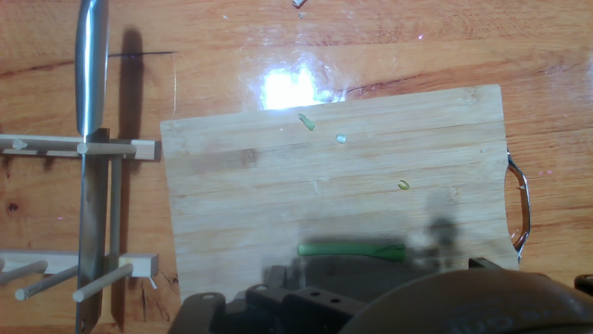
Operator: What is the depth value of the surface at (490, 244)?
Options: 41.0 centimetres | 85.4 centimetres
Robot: 41.0 centimetres
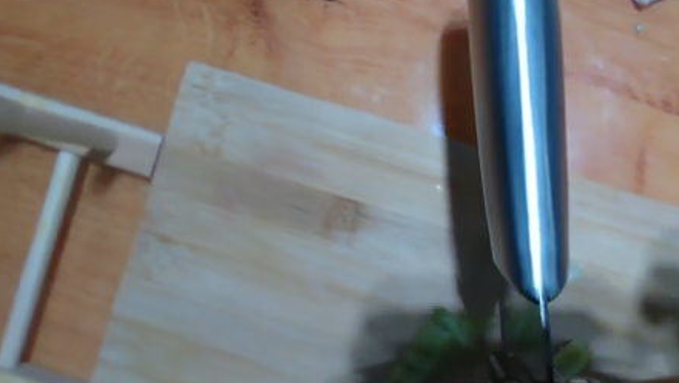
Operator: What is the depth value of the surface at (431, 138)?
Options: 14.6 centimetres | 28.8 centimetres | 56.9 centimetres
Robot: 28.8 centimetres
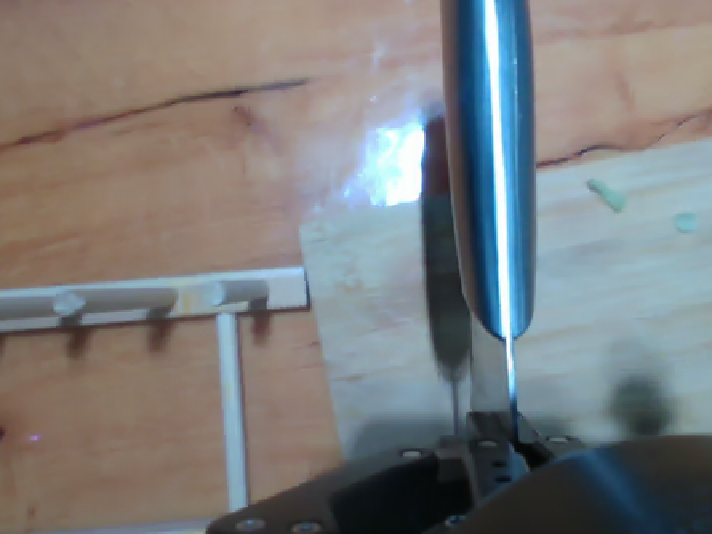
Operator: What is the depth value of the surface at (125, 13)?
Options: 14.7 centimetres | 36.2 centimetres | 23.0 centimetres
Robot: 36.2 centimetres
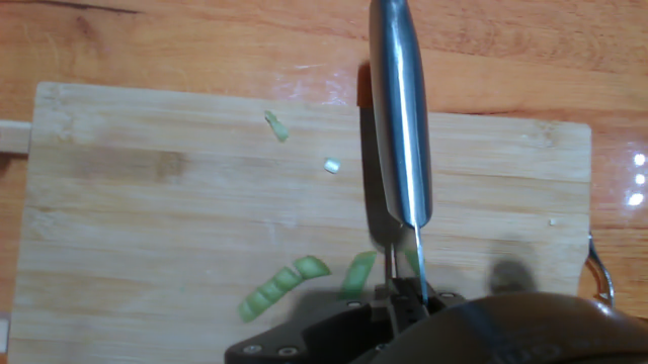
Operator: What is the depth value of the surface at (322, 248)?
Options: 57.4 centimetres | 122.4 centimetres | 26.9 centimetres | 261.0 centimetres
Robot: 26.9 centimetres
